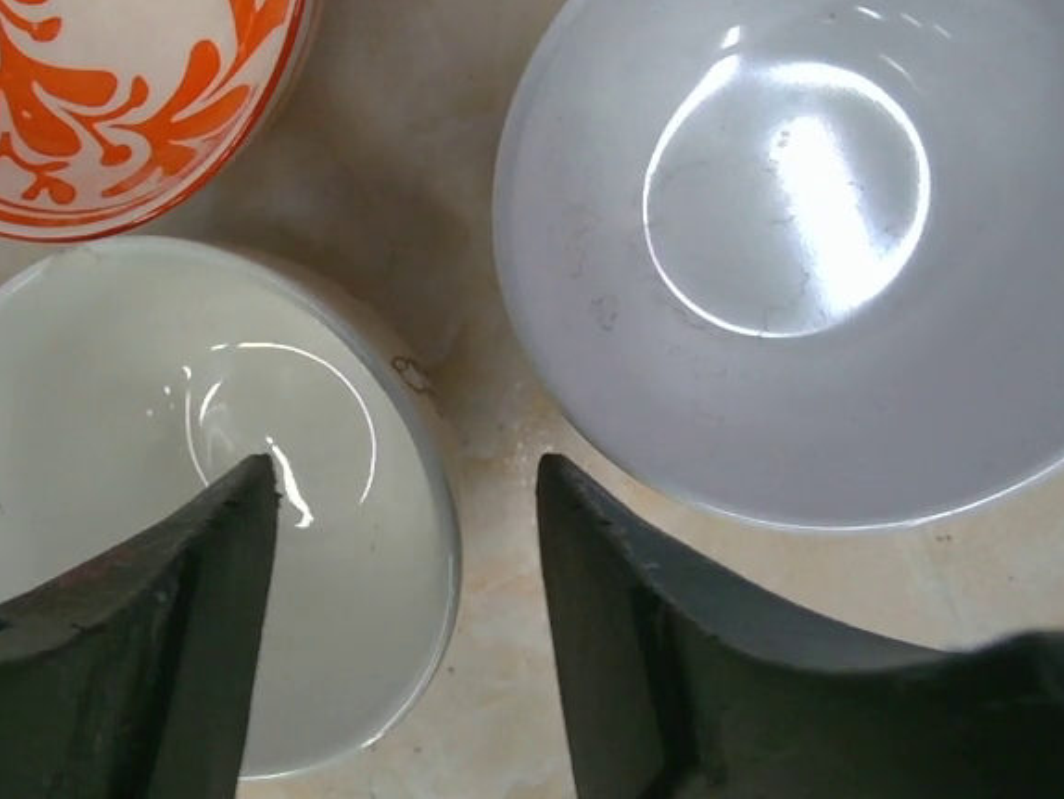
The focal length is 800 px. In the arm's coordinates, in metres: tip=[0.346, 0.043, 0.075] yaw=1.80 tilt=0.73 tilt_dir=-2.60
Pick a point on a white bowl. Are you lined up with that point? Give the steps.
White bowl: at (158, 358)
Spot straight below the gripper: (472, 399)
Error right in the picture ≈ -0.078 m
Error up in the picture ≈ 0.011 m
Picture right, in the arm's axes = (cos(yaw), sin(yaw)) = (cos(1.80), sin(1.80)) = (-0.227, 0.974)
Picture up, in the arm's axes = (-sin(yaw), cos(yaw)) = (-0.974, -0.227)
Move = error right × picture right + error up × picture up = -0.078 × (-0.227, 0.974) + 0.011 × (-0.974, -0.227) = (0.007, -0.078) m
Goal = tip + move = (0.346, 0.043) + (0.007, -0.078) = (0.353, -0.035) m
Distance to move = √(0.007² + (-0.078)²) = 0.078 m
Lined up (within 0.02 m)? 0.078 ≥ 0.02, so no
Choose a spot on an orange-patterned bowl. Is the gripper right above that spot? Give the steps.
Orange-patterned bowl: at (54, 49)
Spot straight below the gripper: (472, 399)
Error right in the picture ≈ -0.098 m
Error up in the picture ≈ 0.086 m
Picture right, in the arm's axes = (cos(yaw), sin(yaw)) = (cos(1.80), sin(1.80)) = (-0.227, 0.974)
Picture up, in the arm's axes = (-sin(yaw), cos(yaw)) = (-0.974, -0.227)
Move = error right × picture right + error up × picture up = -0.098 × (-0.227, 0.974) + 0.086 × (-0.974, -0.227) = (-0.062, -0.115) m
Goal = tip + move = (0.346, 0.043) + (-0.062, -0.115) = (0.284, -0.072) m
Distance to move = √((-0.062)² + (-0.115)²) = 0.131 m
Lined up (within 0.02 m)? 0.131 ≥ 0.02, so no
